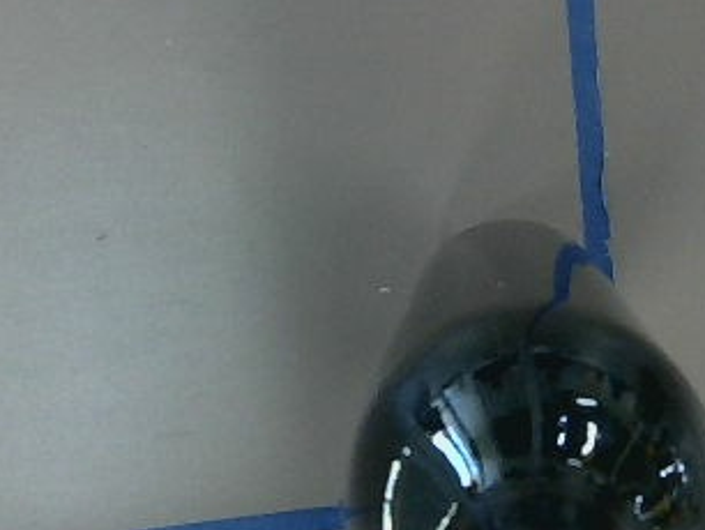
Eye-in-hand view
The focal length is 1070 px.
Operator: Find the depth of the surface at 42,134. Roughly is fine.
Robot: Its depth is about 0.38 meters.
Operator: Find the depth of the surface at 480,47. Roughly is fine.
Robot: Its depth is about 0.37 meters.
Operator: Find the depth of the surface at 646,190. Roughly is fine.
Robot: Its depth is about 0.37 meters.
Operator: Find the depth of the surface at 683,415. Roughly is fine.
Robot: Its depth is about 0.19 meters.
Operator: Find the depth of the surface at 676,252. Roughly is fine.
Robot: Its depth is about 0.38 meters.
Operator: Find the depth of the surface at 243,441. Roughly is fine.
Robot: Its depth is about 0.39 meters.
